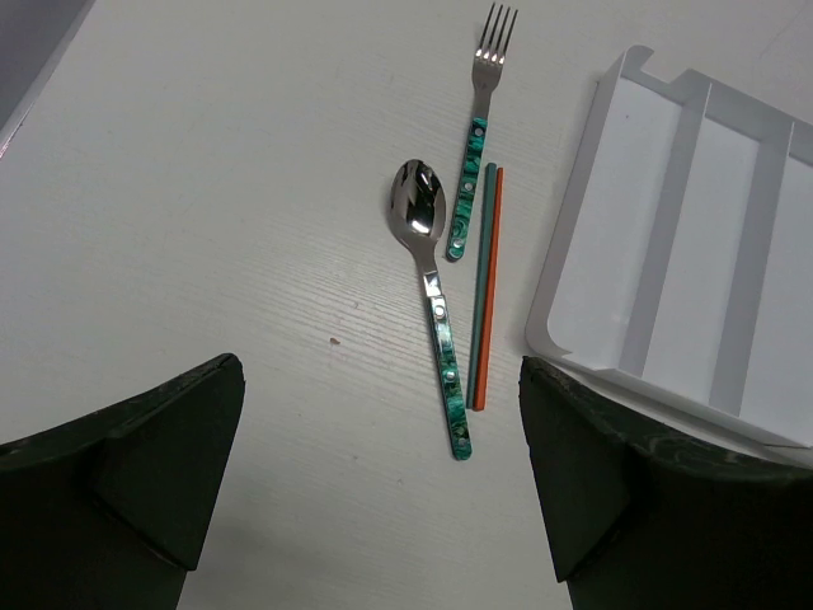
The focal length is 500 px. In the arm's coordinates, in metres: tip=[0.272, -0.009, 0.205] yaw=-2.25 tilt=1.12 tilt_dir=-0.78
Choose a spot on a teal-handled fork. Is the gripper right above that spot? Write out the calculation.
Teal-handled fork: pixel (489, 56)
Where the gripper would land: (328, 398)
Offset right in the image ≈ 0.121 m
Offset up in the image ≈ 0.280 m
Image right, in the arm's axes = (cos(yaw), sin(yaw)) = (cos(-2.25), sin(-2.25)) = (-0.628, -0.778)
Image up, in the arm's axes = (-sin(yaw), cos(yaw)) = (0.778, -0.628)
Move = offset right · image right + offset up · image up = 0.121 · (-0.628, -0.778) + 0.280 · (0.778, -0.628) = (0.142, -0.270) m
Goal = tip + move = (0.272, -0.009) + (0.142, -0.270) = (0.414, -0.279) m
Length of the move = √(0.142² + (-0.270)²) = 0.305 m
Lined up (within 0.02 m)? 0.305 ≥ 0.02, so no
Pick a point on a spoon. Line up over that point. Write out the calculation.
Spoon: pixel (416, 200)
Where the gripper would land: (328, 398)
Offset right in the image ≈ 0.054 m
Offset up in the image ≈ 0.137 m
Image right, in the arm's axes = (cos(yaw), sin(yaw)) = (cos(-2.25), sin(-2.25)) = (-0.628, -0.778)
Image up, in the arm's axes = (-sin(yaw), cos(yaw)) = (0.778, -0.628)
Move = offset right · image right + offset up · image up = 0.054 · (-0.628, -0.778) + 0.137 · (0.778, -0.628) = (0.073, -0.128) m
Goal = tip + move = (0.272, -0.009) + (0.073, -0.128) = (0.345, -0.137) m
Length of the move = √(0.073² + (-0.128)²) = 0.147 m
Lined up before the move (within 0.02 m)? 0.147 ≥ 0.02, so no
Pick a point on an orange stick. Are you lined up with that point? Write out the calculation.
Orange stick: pixel (498, 200)
Where the gripper would land: (328, 398)
Offset right in the image ≈ 0.124 m
Offset up in the image ≈ 0.153 m
Image right, in the arm's axes = (cos(yaw), sin(yaw)) = (cos(-2.25), sin(-2.25)) = (-0.628, -0.778)
Image up, in the arm's axes = (-sin(yaw), cos(yaw)) = (0.778, -0.628)
Move = offset right · image right + offset up · image up = 0.124 · (-0.628, -0.778) + 0.153 · (0.778, -0.628) = (0.041, -0.193) m
Goal = tip + move = (0.272, -0.009) + (0.041, -0.193) = (0.313, -0.202) m
Length of the move = √(0.041² + (-0.193)²) = 0.197 m
Lined up (within 0.02 m)? 0.197 ≥ 0.02, so no
